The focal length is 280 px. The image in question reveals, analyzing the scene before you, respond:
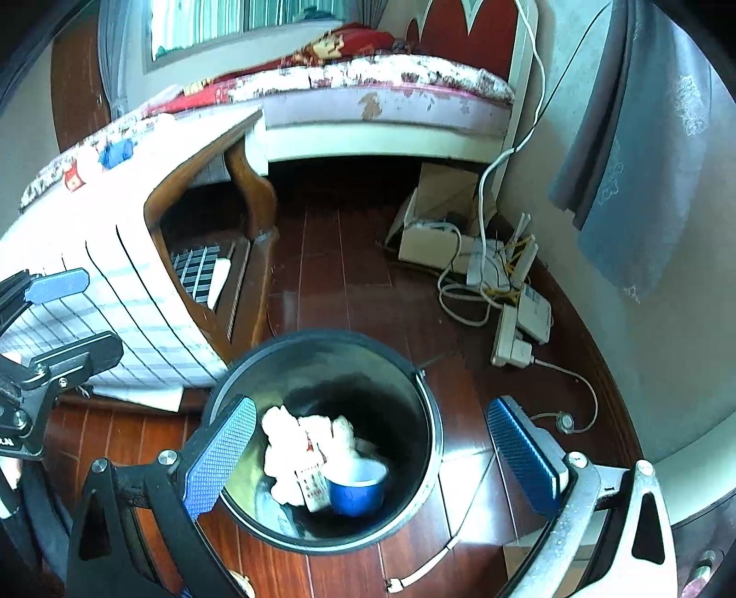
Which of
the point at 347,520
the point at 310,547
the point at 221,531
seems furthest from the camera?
the point at 221,531

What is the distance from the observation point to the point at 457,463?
43.7 cm

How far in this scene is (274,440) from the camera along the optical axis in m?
0.344

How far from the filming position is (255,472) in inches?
12.32

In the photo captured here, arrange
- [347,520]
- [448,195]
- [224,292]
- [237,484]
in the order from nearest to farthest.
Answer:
[237,484] < [347,520] < [224,292] < [448,195]

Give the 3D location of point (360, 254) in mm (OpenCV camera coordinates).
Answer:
(-28, -178, 787)

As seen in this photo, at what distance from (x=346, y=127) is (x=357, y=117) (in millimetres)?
39

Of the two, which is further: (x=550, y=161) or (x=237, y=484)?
(x=550, y=161)

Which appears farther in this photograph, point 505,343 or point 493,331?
point 493,331

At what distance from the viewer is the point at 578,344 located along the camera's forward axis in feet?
1.841

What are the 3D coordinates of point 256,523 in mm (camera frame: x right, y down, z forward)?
(-98, 178, 182)

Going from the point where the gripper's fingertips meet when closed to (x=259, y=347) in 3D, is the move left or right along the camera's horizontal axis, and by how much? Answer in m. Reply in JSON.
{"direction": "left", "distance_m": 0.126}

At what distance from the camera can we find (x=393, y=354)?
11.85 inches

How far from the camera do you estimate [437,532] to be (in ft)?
1.169

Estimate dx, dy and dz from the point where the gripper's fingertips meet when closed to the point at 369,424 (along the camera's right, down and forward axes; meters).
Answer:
(-0.003, 0.123, 0.271)

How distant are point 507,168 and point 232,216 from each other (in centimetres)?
87.5

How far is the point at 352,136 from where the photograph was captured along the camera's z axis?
63.7 centimetres

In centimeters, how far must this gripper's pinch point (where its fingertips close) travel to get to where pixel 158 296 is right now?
20.9

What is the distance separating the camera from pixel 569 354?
569 millimetres

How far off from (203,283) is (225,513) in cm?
49.3

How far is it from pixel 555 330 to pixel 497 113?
632mm

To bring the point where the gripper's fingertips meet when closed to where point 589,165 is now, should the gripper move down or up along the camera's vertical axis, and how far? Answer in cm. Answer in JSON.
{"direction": "up", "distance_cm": 30.2}

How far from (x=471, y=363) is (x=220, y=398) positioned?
48.6 cm

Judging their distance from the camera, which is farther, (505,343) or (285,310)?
(285,310)

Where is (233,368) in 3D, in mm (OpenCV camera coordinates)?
(-148, 56, 280)

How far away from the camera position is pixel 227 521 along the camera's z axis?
34.4cm

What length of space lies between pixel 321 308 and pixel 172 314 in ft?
1.456
